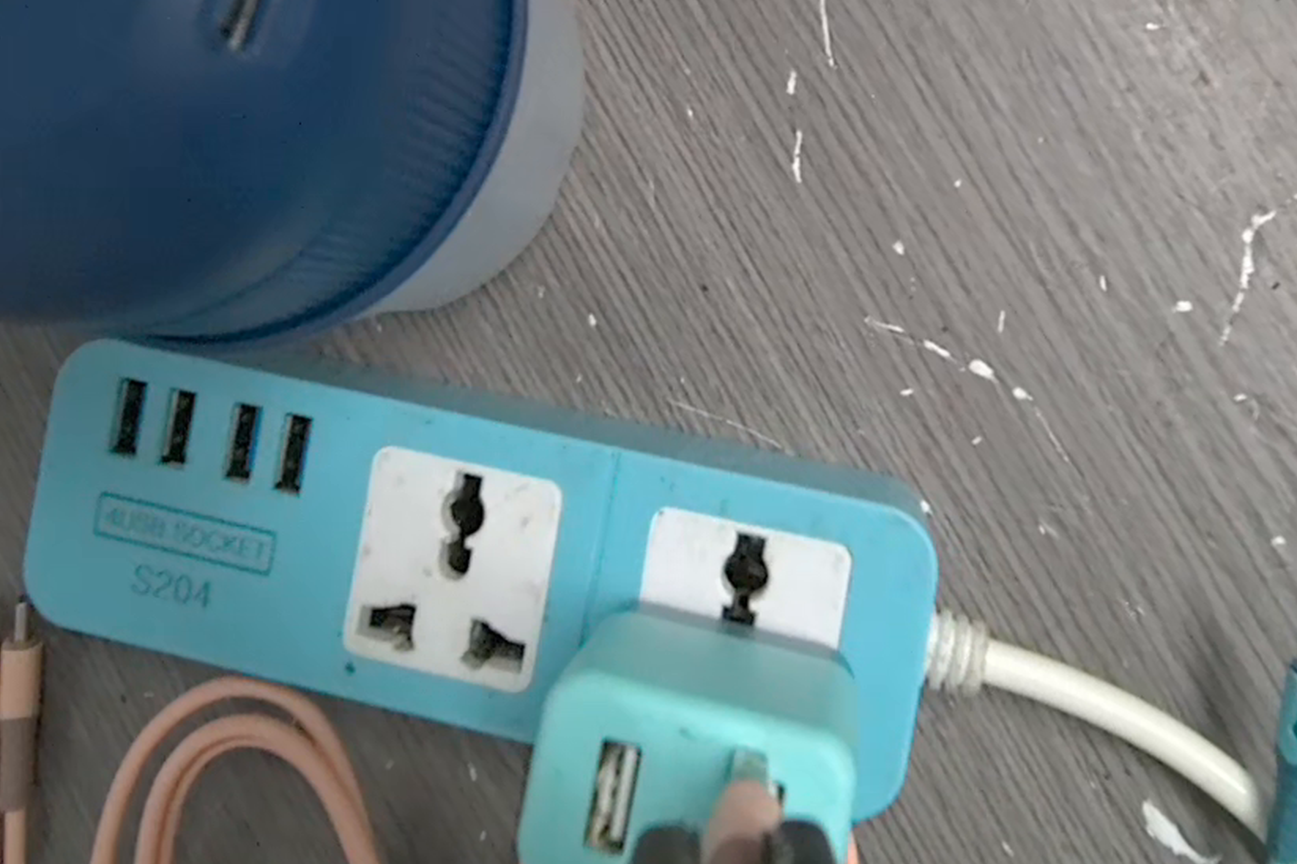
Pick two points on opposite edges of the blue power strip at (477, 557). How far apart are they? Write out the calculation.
Physical size ≈ 15.3 cm
Endpoints: (43, 459), (922, 659)
Apparent size = sqrt((922 - 43)^2 + (659 - 459)^2) = 901 px
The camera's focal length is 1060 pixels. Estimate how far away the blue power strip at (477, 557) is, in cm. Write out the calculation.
Distance = focal length * physical size / apparent size = 1060 * 15.3 / 901 = 18.0 cm
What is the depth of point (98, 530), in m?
0.18
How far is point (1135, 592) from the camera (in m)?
0.19
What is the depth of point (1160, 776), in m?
0.19
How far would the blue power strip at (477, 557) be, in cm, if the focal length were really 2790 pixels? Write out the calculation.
Distance = focal length * physical size / apparent size = 2790 * 15.3 / 901 = 47.4 cm
